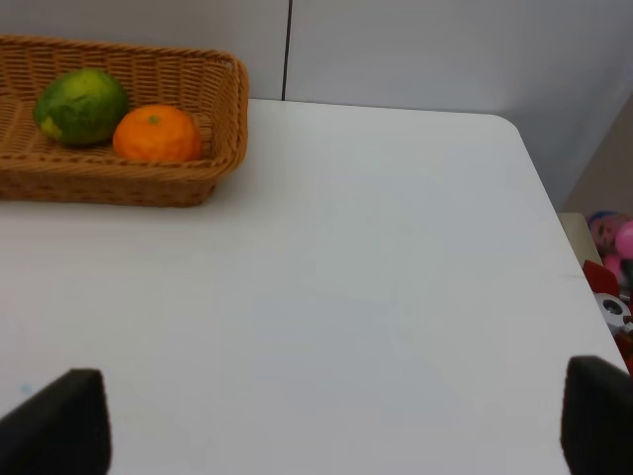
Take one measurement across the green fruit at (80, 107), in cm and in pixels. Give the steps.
True span ~ 7.5 cm
Opposite edges: (60, 141), (103, 71)
Span in the image = sqrt((103 - 60)**2 + (141 - 71)**2) = 82 px
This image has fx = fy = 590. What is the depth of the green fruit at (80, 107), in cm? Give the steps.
Distance from the camera = focal length * true span / span in the image = 590 * 7.5 / 82 = 54.0 cm
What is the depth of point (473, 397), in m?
0.44
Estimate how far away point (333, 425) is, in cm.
41.0
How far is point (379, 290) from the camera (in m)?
0.50
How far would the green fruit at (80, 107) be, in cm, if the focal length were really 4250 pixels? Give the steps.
Distance from the camera = focal length * true span / span in the image = 4250 * 7.5 / 82 = 388.7 cm
